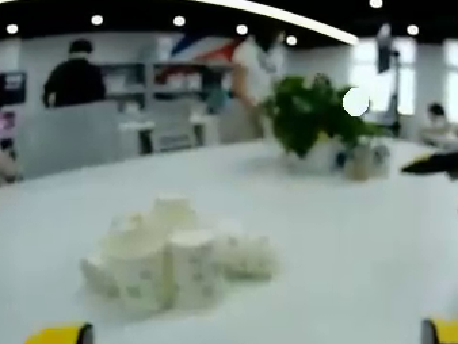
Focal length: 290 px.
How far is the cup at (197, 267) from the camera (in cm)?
30.9
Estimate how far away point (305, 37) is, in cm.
575.8
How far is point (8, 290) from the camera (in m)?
0.296
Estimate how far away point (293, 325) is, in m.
0.285
